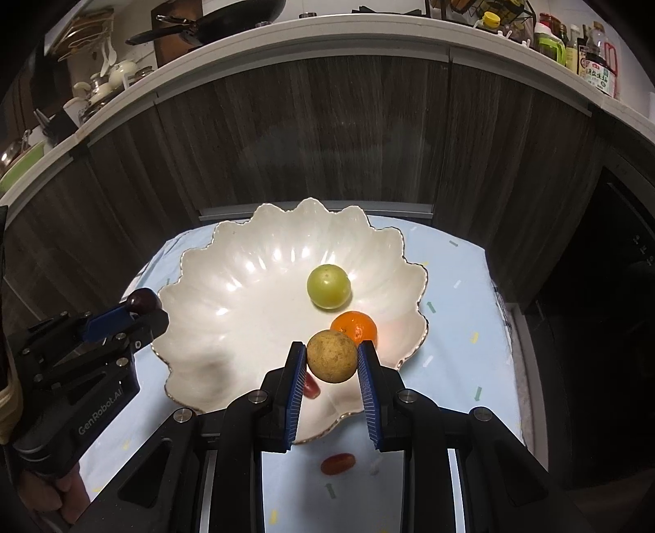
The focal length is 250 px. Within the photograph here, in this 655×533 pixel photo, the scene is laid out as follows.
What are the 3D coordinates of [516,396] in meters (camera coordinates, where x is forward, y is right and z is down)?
(0.186, 0.189, 0.116)

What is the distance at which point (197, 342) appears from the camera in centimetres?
25.0

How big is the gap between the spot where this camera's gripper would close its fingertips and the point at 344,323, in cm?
10.1

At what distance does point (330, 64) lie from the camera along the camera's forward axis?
12.04 inches

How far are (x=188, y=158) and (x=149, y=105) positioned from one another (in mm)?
178

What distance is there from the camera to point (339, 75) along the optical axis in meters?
0.320

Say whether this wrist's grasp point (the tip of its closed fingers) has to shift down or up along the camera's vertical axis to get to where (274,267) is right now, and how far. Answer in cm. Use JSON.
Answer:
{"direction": "up", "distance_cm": 5.6}

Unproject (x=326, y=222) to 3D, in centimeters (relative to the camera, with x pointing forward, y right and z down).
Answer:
(31.9, -0.6, -7.7)

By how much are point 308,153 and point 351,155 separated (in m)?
0.084

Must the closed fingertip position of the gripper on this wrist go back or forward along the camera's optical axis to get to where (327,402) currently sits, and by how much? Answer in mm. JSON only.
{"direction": "forward", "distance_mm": 78}

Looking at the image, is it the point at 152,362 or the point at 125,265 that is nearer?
the point at 152,362

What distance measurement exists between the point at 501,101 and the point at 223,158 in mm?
571

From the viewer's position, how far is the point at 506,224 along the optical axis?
19.25 inches

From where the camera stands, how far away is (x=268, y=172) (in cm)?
49.0

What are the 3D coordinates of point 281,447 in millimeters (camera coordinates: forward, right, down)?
(61, -14, 47)

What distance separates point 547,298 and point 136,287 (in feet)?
3.197

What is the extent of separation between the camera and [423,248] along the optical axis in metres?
0.338

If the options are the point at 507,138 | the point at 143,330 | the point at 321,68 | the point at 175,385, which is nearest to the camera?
the point at 143,330

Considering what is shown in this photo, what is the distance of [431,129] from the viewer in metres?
0.372

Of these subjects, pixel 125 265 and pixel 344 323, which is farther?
pixel 125 265

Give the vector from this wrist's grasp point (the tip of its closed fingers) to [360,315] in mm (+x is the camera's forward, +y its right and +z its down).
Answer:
(102, 26, -6)

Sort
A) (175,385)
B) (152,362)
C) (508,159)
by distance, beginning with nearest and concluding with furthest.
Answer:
(175,385) → (152,362) → (508,159)

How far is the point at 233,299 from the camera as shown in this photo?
1.006 ft

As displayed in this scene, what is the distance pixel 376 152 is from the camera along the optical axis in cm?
43.0

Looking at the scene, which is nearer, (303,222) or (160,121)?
(303,222)

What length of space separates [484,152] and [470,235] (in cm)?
21.6

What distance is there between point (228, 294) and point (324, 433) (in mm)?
221
